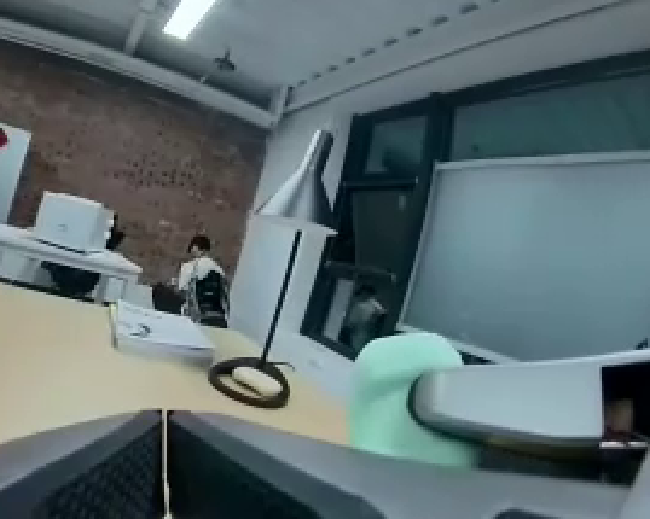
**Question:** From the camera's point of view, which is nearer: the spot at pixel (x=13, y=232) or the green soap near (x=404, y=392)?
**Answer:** The green soap near (x=404, y=392) is nearer the lens.

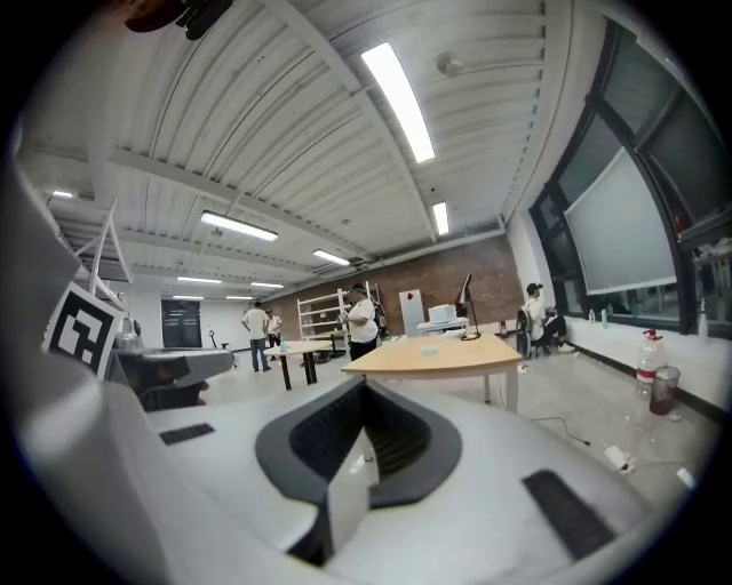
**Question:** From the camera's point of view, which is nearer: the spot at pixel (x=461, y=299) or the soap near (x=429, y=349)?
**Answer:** The soap near (x=429, y=349) is nearer the lens.

